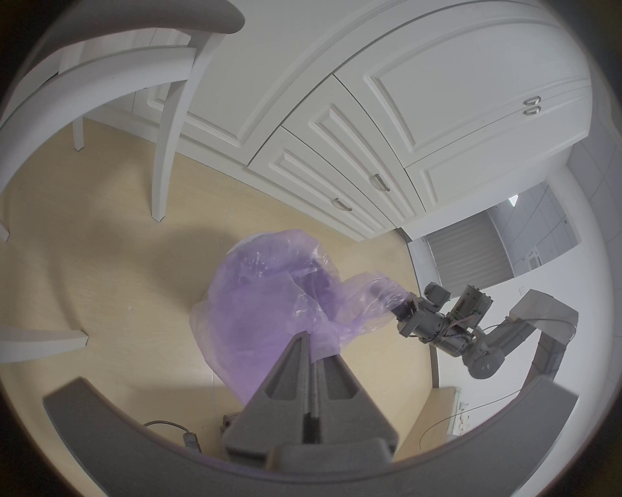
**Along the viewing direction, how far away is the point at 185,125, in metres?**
Somewhere near 0.325 m.

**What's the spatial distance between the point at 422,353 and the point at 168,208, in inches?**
I get 86.1 in.

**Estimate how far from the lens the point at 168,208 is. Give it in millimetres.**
Maybe 355 mm.

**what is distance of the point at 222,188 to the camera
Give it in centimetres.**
The point at 222,188 sits about 49.9 cm away.

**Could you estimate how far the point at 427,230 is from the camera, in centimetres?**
Approximately 207.0 cm.

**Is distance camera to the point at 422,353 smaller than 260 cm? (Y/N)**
Y

